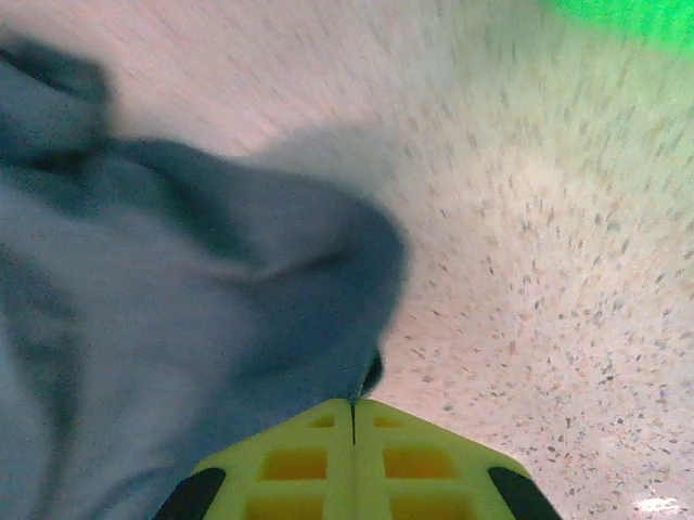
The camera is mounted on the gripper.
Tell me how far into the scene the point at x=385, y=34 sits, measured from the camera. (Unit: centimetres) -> 20.3 centimetres
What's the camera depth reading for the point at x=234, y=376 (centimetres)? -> 24.0 centimetres
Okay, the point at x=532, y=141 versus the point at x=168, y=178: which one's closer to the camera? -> the point at x=532, y=141
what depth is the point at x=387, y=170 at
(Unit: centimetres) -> 20.9 centimetres
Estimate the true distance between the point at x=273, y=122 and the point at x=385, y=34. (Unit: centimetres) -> 7.0 centimetres
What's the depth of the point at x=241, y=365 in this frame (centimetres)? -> 23.9 centimetres
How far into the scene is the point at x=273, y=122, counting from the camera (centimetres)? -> 22.1 centimetres
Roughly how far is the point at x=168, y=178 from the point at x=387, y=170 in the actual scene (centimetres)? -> 12.3 centimetres
